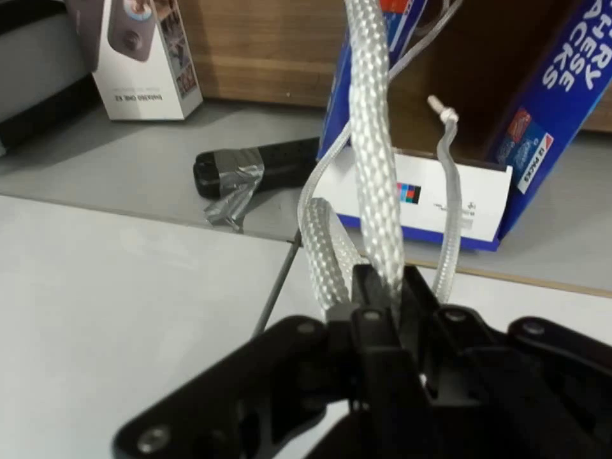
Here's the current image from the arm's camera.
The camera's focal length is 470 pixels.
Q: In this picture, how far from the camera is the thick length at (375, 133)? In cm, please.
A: 15.8 cm
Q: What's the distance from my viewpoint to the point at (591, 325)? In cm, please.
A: 35.6 cm
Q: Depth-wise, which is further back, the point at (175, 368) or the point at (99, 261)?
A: the point at (99, 261)
